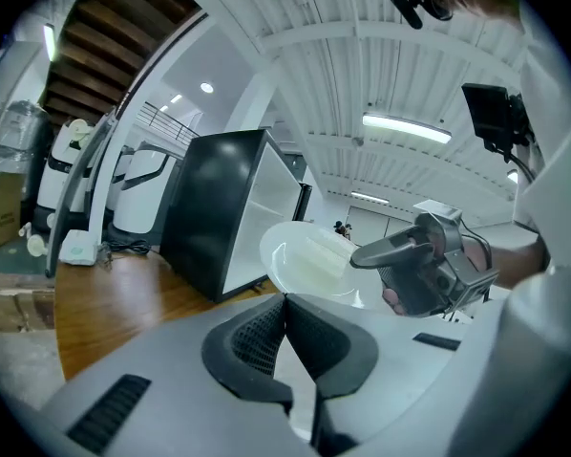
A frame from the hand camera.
how far away is the fridge at (222, 210) from the camera in this shot
Report lengths in cm. Number only. -> 43
Can you tell me whether the spot at (182, 234) or the spot at (331, 135) is closer to the camera? -> spot at (182, 234)
Can you estimate how far the spot at (250, 107) is from the fridge at (222, 210)? Report lengths in cm. Number only. -> 172
How far does the camera sit from the spot at (159, 181)? Report lengths in cm. Number only. -> 120
Check if the spot at (250, 107) is closer to camera than the spot at (231, 164). True or false? -> False
How far does the spot at (378, 167) lie from the point of view of this shot? Report lengths in cm. Number only. -> 366
Find the distance between the spot at (320, 105) and the camera. Report lengths in cm. Number only. -> 221
Length of the straight line joining the spot at (320, 105) and the spot at (378, 167)? Report lengths in cm. Number only. -> 262
